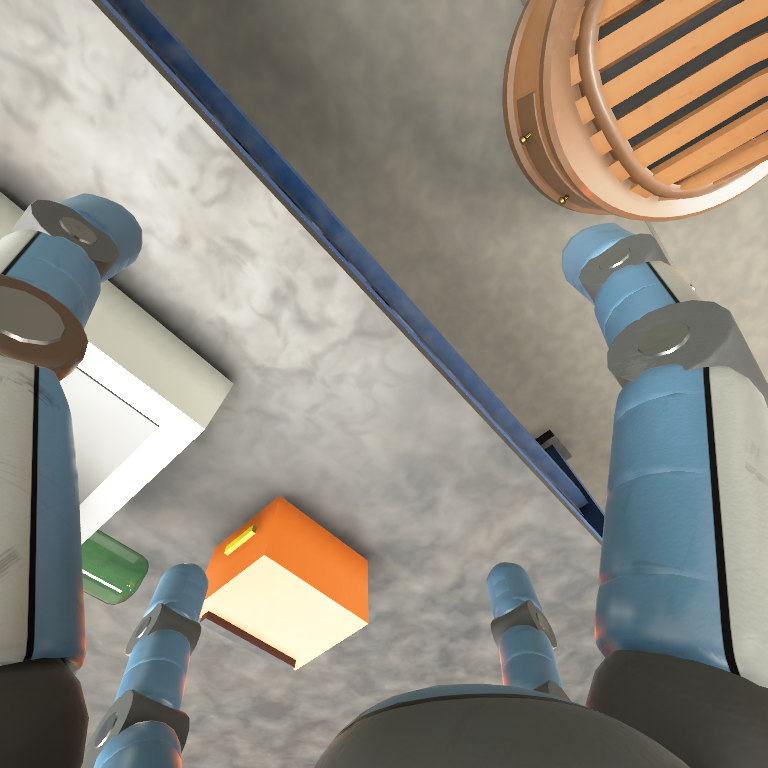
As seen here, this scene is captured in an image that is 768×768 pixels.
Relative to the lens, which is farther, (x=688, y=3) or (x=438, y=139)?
(x=438, y=139)

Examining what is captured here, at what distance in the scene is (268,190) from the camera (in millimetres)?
323

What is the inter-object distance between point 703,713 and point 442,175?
120.2cm

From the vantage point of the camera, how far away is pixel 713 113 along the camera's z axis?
27.66 inches

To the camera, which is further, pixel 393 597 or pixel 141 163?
pixel 393 597

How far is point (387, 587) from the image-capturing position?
1.723 ft

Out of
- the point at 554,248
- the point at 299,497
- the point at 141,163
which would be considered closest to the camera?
the point at 141,163

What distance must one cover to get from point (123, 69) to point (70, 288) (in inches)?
11.88

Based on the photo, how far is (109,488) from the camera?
0.341m

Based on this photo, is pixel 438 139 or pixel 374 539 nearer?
pixel 374 539

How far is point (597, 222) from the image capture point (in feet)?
3.802

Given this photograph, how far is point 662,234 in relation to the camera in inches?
46.51

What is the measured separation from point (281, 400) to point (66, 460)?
1.128 ft

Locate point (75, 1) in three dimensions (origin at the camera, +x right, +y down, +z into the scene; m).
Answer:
(-0.200, -0.248, 0.269)

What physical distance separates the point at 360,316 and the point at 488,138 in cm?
93.4

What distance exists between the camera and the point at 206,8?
36.28 inches

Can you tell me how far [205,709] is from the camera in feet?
2.045

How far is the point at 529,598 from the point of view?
0.609 feet

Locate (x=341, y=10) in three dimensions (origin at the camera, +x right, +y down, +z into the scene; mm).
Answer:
(-95, -838, 934)

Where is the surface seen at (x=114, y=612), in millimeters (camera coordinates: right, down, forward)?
(-338, 286, 522)

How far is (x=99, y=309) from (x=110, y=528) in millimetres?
276

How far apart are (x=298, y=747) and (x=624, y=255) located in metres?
0.876

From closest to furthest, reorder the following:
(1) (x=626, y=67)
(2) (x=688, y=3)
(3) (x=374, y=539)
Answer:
(3) (x=374, y=539) < (2) (x=688, y=3) < (1) (x=626, y=67)
